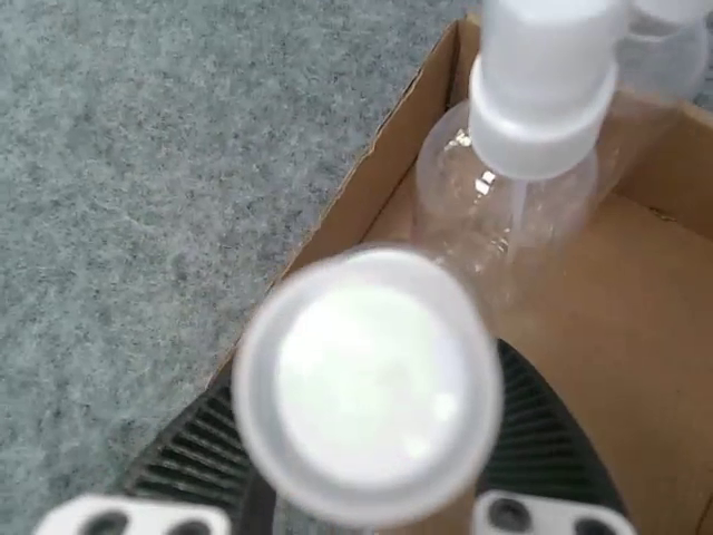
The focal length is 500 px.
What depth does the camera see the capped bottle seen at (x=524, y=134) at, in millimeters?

Approximately 87 mm

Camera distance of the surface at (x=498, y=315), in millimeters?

Approximately 194 mm

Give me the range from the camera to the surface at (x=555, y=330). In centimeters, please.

Approximately 19.1 cm

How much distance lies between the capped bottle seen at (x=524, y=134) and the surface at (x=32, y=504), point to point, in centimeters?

Approximately 20.7 cm

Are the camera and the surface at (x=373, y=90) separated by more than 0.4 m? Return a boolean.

False

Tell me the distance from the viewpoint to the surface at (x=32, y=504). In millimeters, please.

Approximately 181 mm

